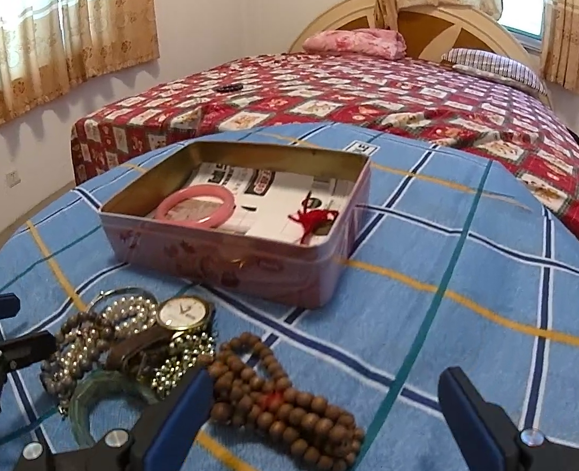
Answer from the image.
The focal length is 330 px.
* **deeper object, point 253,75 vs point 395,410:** point 253,75
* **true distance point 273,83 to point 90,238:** 32.0 inches
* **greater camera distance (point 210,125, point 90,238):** point 210,125
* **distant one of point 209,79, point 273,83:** point 209,79
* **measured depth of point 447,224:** 10.3 inches
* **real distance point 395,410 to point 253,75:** 47.0 inches
